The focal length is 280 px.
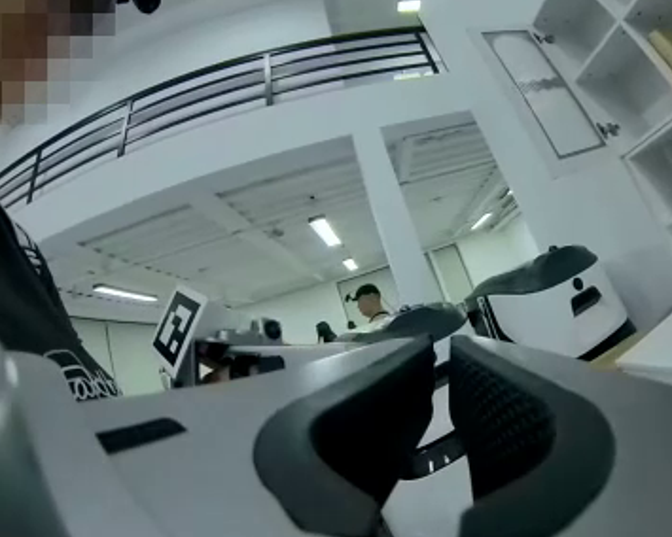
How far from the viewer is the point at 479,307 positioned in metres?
1.25

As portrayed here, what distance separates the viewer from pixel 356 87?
6.753 feet

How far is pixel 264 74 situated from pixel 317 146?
1185 millimetres

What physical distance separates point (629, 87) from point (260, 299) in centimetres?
701.1

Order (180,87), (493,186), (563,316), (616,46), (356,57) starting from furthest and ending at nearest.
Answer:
(493,186) → (180,87) → (356,57) → (563,316) → (616,46)

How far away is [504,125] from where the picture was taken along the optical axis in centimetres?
155.2

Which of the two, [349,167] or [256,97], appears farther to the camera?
[349,167]

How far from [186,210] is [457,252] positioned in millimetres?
4343

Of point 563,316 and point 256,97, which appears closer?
point 563,316

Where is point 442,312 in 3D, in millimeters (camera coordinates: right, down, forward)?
(374, 175, 1017)

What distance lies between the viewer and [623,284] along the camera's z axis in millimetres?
978

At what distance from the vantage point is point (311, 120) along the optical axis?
6.889ft

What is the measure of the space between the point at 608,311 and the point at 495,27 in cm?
127.6

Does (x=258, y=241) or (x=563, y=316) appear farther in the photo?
(x=258, y=241)

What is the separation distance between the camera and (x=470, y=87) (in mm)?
1799

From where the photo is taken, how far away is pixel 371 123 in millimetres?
2010

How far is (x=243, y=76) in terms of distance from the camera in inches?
101.21

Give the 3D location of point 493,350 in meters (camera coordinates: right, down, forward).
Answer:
(0.051, 0.031, 0.090)

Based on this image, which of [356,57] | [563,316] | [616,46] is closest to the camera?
[616,46]

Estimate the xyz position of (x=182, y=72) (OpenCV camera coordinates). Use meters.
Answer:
(-2.072, -2.197, 3.049)

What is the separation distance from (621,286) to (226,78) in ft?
12.10

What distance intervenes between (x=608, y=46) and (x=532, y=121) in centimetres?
38.5

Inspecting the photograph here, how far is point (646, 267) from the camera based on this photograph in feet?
2.64
